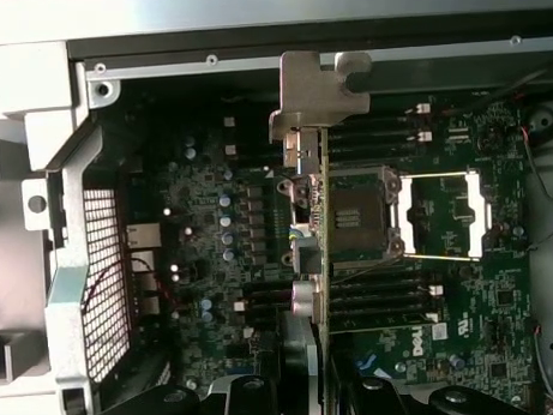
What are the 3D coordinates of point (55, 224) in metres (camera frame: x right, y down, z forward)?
(-0.107, 0.008, 0.228)

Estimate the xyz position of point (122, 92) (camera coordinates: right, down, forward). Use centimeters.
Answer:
(-7.0, -5.2, 21.6)

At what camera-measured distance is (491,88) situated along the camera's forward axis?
356 mm

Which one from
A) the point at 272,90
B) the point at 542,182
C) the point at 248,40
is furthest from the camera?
the point at 542,182

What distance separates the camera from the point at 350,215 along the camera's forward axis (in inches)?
14.22

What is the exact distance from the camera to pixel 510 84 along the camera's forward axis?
283mm

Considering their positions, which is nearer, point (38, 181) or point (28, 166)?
point (38, 181)

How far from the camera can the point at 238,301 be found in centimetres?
35.1

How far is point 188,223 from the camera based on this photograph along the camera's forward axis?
1.185 feet

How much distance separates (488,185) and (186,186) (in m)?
0.233

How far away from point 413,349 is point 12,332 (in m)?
0.316

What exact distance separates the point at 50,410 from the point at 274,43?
35.0 cm

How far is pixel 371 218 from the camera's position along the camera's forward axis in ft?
1.186

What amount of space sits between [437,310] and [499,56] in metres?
0.202

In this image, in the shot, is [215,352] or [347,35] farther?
[215,352]

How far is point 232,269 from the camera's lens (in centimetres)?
36.3

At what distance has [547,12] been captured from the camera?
212 millimetres

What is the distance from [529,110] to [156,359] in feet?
1.131

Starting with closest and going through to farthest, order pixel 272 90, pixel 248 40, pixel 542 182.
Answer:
pixel 248 40
pixel 272 90
pixel 542 182

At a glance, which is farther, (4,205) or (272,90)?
(4,205)

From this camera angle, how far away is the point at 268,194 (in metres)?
0.360

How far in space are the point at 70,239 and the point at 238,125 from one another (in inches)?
6.28

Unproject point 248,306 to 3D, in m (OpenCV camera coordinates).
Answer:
(-0.021, 0.074, 0.352)
